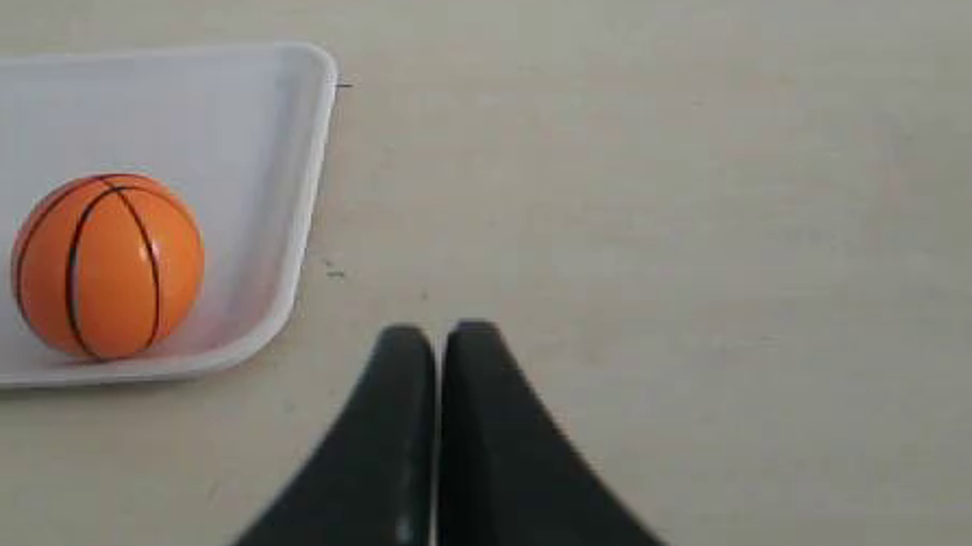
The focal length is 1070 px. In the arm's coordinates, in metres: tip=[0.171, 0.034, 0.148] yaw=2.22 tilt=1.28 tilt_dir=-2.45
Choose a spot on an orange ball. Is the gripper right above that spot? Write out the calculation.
Orange ball: pixel (107, 249)
Spot straight below the gripper: below the picture
Gap right in the picture ≈ -0.117 m
Gap up in the picture ≈ 0.160 m
Picture right, in the arm's axes = (cos(yaw), sin(yaw)) = (cos(2.22), sin(2.22)) = (-0.605, 0.797)
Picture up, in the arm's axes = (-sin(yaw), cos(yaw)) = (-0.797, -0.605)
Move = gap right × picture right + gap up × picture up = -0.117 × (-0.605, 0.797) + 0.160 × (-0.797, -0.605) = (-0.057, -0.190) m
Goal = tip + move = (0.171, 0.034) + (-0.057, -0.190) = (0.114, -0.156) m
Length of the move = √((-0.057)² + (-0.190)²) = 0.198 m
Lined up (within 0.02 m)? 0.198 ≥ 0.02, so no
